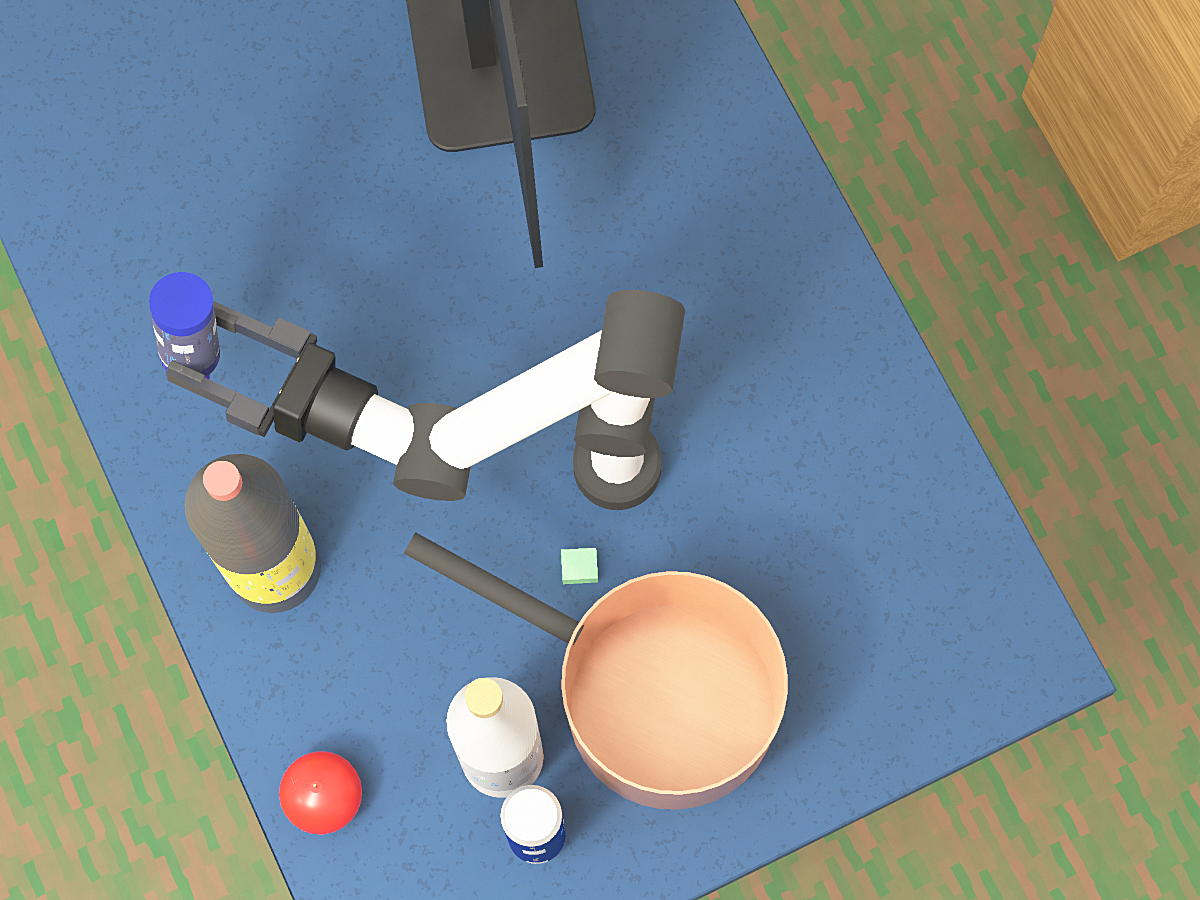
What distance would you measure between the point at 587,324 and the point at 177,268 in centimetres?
40.7

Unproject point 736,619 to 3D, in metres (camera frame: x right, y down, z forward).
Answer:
(0.126, 0.157, 2.239)

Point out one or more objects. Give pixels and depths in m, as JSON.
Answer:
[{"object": "block", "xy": [579, 566], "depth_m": 2.272}]

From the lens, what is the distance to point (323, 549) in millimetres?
2297

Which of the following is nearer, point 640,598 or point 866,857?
point 640,598

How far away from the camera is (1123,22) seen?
298.0cm

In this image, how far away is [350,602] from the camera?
2.28 metres

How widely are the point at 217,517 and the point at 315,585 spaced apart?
271 mm

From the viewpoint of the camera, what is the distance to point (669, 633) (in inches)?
89.22

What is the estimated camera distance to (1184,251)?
3.37 meters

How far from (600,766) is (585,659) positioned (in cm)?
16.2

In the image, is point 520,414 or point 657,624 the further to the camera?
point 657,624

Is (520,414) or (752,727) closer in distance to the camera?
(520,414)

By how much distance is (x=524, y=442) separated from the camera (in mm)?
2325

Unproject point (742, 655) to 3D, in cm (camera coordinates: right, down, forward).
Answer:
(13.3, 19.2, 226.0)

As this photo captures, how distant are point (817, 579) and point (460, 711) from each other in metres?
0.42

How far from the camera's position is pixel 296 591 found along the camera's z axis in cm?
223.9

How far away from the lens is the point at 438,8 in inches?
96.25
